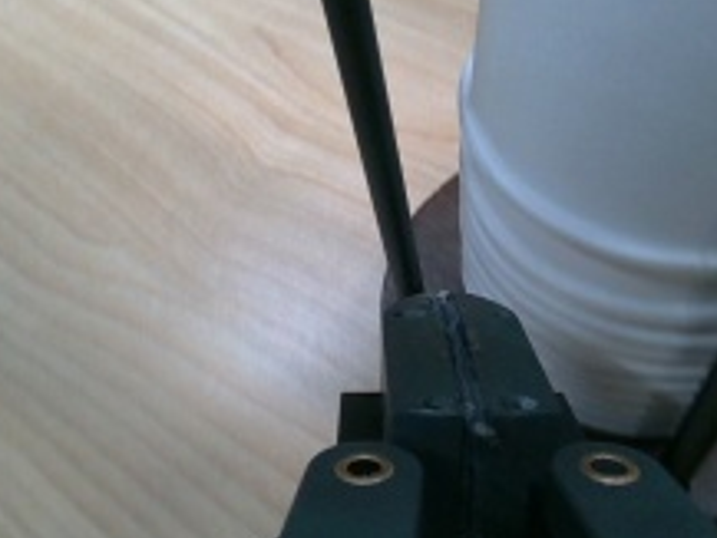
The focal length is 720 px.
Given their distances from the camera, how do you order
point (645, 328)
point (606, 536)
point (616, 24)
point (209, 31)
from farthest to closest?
point (209, 31) > point (645, 328) > point (616, 24) > point (606, 536)

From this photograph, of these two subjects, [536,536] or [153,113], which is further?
[153,113]

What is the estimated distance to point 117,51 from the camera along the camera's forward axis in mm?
266

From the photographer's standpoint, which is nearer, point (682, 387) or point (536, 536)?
point (536, 536)

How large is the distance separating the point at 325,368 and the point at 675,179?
104mm

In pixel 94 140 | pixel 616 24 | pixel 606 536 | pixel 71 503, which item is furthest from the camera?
pixel 94 140

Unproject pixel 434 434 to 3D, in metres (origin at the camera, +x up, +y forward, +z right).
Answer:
(-0.016, 0.070, 0.008)

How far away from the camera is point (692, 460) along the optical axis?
11.0 cm

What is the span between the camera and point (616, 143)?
0.302ft

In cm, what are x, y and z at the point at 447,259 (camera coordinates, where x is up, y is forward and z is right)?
(0.2, 17.6, 2.2)

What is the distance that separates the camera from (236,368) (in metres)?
0.18

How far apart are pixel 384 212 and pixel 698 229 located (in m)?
0.06

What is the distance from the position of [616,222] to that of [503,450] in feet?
0.15

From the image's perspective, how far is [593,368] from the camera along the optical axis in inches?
4.83

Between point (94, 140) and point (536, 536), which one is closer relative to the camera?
point (536, 536)

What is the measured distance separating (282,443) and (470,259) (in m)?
0.07

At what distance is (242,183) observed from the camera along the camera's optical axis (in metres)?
0.22

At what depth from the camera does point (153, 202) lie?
0.22m

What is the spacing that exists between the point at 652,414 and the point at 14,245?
182 millimetres

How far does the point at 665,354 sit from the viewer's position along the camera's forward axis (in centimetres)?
11.5

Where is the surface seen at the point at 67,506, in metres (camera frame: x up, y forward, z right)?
(-0.055, 0.164, -0.067)

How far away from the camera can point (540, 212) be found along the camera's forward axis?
0.11m

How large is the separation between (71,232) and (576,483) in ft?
0.61
